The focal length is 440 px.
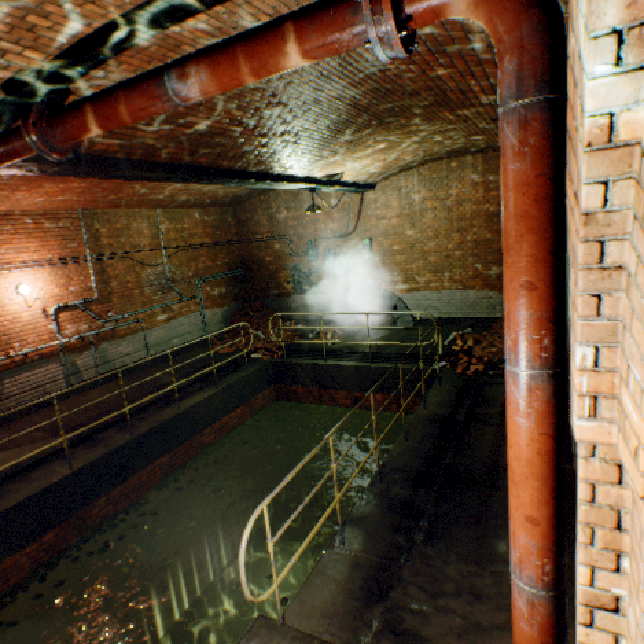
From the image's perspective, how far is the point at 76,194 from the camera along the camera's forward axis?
847cm

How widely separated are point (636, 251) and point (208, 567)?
36.2 feet

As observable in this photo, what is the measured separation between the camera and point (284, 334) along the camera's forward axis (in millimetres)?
13625

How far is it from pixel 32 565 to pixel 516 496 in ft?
24.6

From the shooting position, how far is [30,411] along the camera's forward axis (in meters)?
8.41

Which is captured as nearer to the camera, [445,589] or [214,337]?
[445,589]

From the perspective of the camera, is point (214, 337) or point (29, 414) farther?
point (214, 337)

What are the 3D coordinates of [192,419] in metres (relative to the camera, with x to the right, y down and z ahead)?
(-2.85, 2.13, 9.44)

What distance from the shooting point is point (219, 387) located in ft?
33.9

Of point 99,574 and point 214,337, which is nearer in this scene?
point 99,574

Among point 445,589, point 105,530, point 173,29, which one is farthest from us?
point 105,530

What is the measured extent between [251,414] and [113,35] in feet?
32.1

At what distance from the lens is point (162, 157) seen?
5.18 m

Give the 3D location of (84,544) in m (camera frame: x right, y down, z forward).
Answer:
(-4.04, 3.76, 7.20)

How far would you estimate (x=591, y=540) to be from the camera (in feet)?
5.91

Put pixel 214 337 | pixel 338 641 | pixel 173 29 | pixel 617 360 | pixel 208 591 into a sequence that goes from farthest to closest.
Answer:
pixel 214 337 → pixel 208 591 → pixel 338 641 → pixel 173 29 → pixel 617 360

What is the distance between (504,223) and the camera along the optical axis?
1.76 metres

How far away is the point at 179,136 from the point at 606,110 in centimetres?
457

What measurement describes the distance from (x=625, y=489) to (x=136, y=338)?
10.9 meters

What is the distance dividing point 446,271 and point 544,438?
34.4 feet

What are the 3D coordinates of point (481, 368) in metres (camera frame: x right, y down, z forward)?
(3.42, 1.01, 9.84)

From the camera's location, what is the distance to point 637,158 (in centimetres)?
119

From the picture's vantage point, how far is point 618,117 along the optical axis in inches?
44.9
